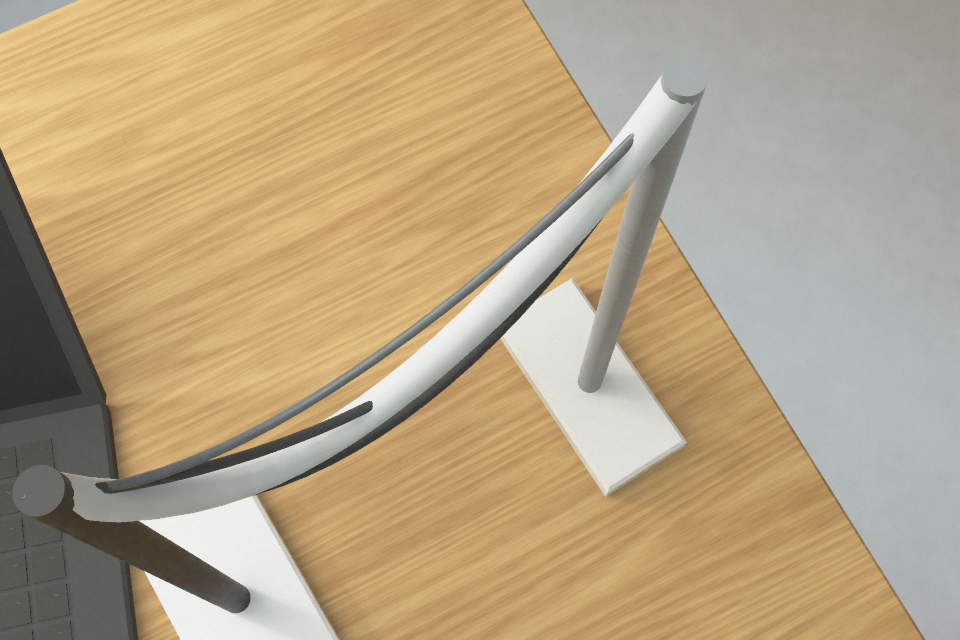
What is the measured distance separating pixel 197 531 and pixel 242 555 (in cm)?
2.7

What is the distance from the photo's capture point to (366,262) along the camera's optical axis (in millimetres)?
679

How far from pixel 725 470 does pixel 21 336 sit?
0.368 metres

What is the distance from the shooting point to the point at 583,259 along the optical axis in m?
0.679

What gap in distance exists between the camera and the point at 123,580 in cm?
61.1

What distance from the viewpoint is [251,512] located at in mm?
618

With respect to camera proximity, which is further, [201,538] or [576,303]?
[576,303]

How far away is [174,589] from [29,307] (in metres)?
0.157

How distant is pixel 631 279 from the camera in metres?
0.479

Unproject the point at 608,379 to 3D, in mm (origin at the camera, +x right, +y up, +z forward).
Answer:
(68, -32, 641)

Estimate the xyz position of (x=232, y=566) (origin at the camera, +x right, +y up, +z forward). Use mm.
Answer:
(-125, -124, 609)

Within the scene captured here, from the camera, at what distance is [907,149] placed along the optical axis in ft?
5.164

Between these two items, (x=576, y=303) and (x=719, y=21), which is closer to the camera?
(x=576, y=303)

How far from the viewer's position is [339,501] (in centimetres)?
63.5

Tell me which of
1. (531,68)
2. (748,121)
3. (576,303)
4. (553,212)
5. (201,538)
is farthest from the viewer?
(748,121)

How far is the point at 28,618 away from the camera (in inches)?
23.74

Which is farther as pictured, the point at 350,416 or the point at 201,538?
the point at 201,538

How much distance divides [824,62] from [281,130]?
3.618ft

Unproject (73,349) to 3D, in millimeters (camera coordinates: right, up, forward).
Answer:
(-207, -15, 614)

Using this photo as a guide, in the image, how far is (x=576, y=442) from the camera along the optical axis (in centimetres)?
63.1

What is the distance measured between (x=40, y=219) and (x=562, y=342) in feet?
1.000

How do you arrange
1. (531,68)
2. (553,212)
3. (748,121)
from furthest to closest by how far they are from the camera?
(748,121), (531,68), (553,212)

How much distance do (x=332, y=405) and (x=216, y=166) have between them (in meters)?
0.160
